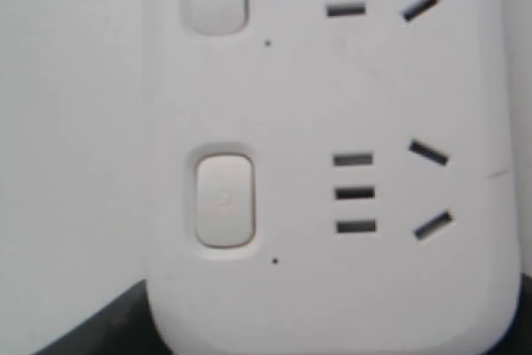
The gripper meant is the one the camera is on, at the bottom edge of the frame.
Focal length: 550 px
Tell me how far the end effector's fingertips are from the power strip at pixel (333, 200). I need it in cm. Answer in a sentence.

Distance from the claw tips to the power strip at pixel (333, 200) is estimated at 4 cm.

